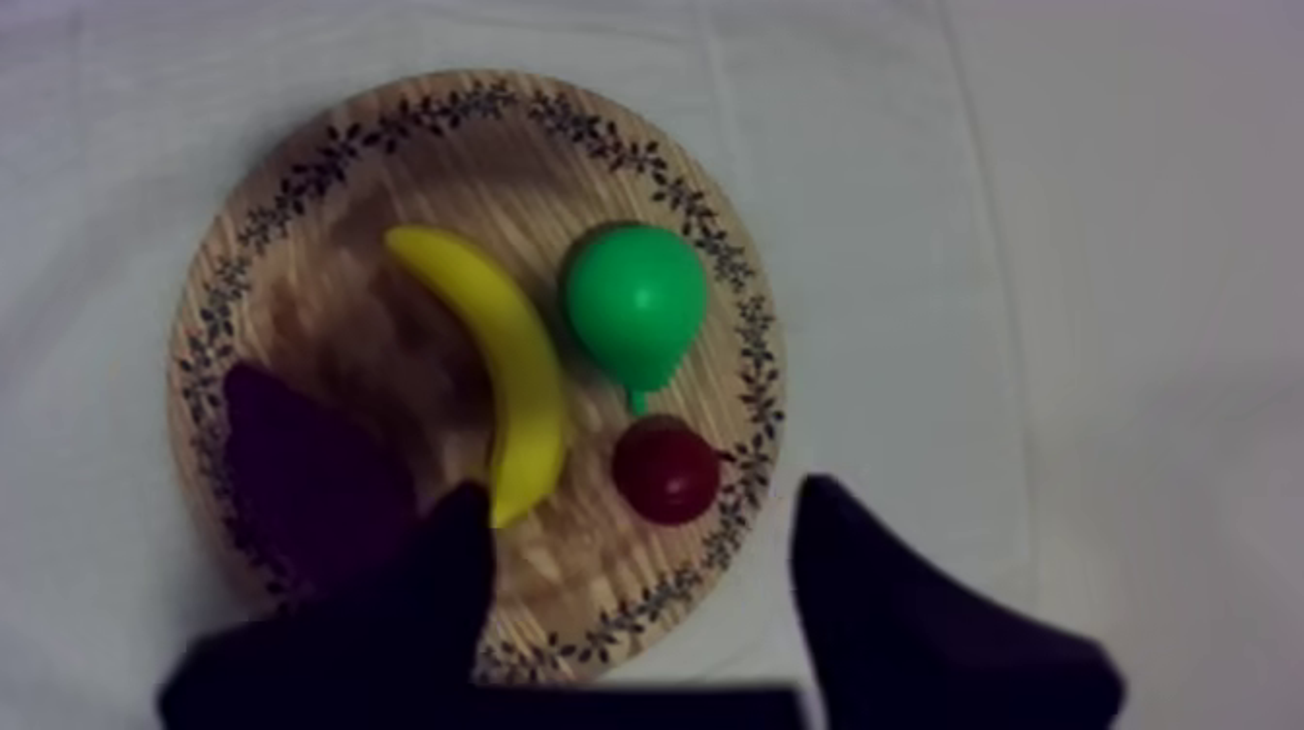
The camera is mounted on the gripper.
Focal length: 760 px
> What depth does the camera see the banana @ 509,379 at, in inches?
12.6in
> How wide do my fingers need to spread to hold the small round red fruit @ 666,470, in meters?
0.053m
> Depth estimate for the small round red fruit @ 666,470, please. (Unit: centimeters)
34.3cm
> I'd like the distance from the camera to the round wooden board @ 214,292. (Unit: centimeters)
28.6cm
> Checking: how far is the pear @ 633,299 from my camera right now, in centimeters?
32.4cm
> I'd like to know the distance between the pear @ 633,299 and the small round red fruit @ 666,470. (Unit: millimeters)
80mm
